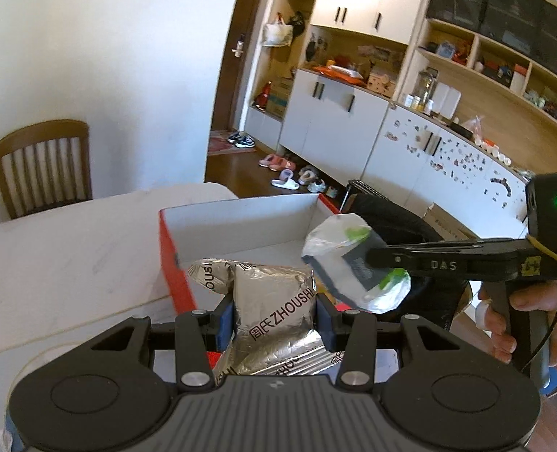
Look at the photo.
Input: Find the distance between the silver ZHOUSHI pouch at 275,301 and pixel 487,263. Give it in m. Use a full sentence.
Output: The Euclidean distance from the silver ZHOUSHI pouch at 275,301 to pixel 487,263 measures 0.14 metres.
Input: Find the distance between pixel 265,62 and pixel 263,21. Give it in m. Use a full sentence.
Output: The Euclidean distance from pixel 265,62 to pixel 263,21 measures 0.50 metres.
Input: Find the distance between pixel 124,102 and pixel 436,52. Give it in m. Use a full sentence.
Output: The Euclidean distance from pixel 124,102 to pixel 436,52 measures 1.97 metres.
Input: Find the distance between pixel 447,215 and pixel 383,79. Give it in m. Use a full sentence.
Output: The Euclidean distance from pixel 447,215 to pixel 383,79 measures 1.15 metres.
